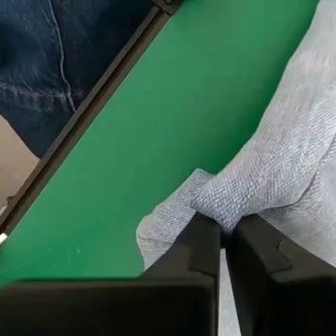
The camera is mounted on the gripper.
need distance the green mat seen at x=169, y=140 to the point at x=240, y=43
11.2 cm
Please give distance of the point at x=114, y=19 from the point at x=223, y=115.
13.3 cm
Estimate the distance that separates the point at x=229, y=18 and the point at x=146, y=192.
18.1 cm
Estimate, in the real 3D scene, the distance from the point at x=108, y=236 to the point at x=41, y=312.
27.3 cm
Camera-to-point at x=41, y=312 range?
3.6 cm
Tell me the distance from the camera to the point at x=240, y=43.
27.8 cm
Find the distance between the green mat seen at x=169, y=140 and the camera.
29.0 cm
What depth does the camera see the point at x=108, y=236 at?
30.0 cm
